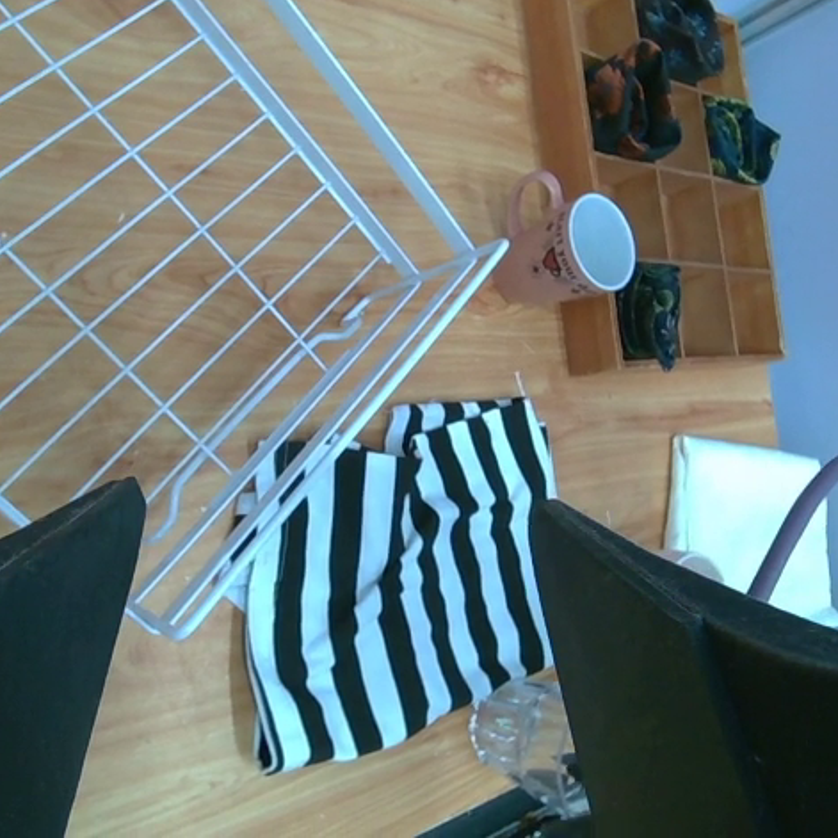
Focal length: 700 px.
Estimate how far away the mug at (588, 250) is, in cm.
51.4
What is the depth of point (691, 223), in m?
0.63
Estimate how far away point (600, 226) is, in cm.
49.5
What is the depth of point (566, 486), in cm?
56.5
